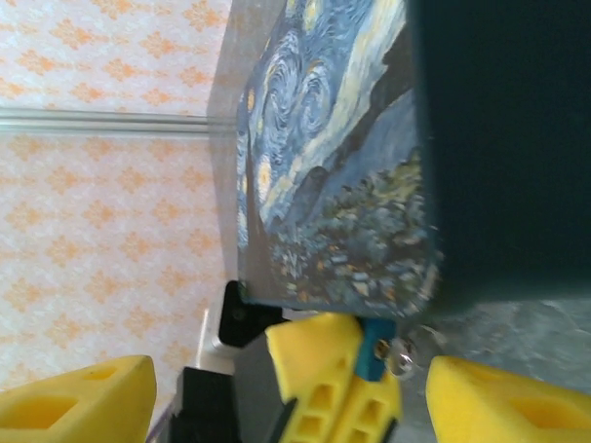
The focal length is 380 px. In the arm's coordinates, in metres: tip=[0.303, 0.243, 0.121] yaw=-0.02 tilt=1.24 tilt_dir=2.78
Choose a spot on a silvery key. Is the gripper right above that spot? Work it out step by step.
Silvery key: at (402, 361)
Spot straight below the gripper: (583, 319)
Offset right in the picture ≈ -0.022 m
Offset up in the picture ≈ -0.015 m
Picture right, in the arm's axes = (cos(yaw), sin(yaw)) = (cos(-0.02), sin(-0.02)) = (1.000, -0.020)
Picture up, in the arm's axes = (-sin(yaw), cos(yaw)) = (0.020, 1.000)
Move = offset right × picture right + offset up × picture up = -0.022 × (1.000, -0.020) + (-0.015) × (0.020, 1.000) = (-0.022, -0.015) m
Target = tip + move = (0.303, 0.243) + (-0.022, -0.015) = (0.281, 0.228) m
Distance to move = √((-0.022)² + (-0.015)²) = 0.027 m
Lined up (within 0.02 m)? 0.027 ≥ 0.02, so no
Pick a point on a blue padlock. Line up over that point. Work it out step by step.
Blue padlock: at (374, 347)
Spot straight below the gripper: (583, 319)
Offset right in the picture ≈ -0.033 m
Offset up in the picture ≈ -0.015 m
Picture right, in the arm's axes = (cos(yaw), sin(yaw)) = (cos(-0.02), sin(-0.02)) = (1.000, -0.020)
Picture up, in the arm's axes = (-sin(yaw), cos(yaw)) = (0.020, 1.000)
Move = offset right × picture right + offset up × picture up = -0.033 × (1.000, -0.020) + (-0.015) × (0.020, 1.000) = (-0.033, -0.014) m
Target = tip + move = (0.303, 0.243) + (-0.033, -0.014) = (0.270, 0.229) m
Distance to move = √((-0.033)² + (-0.014)²) = 0.036 m
Already lined up (within 0.02 m)? 0.036 ≥ 0.02, so no
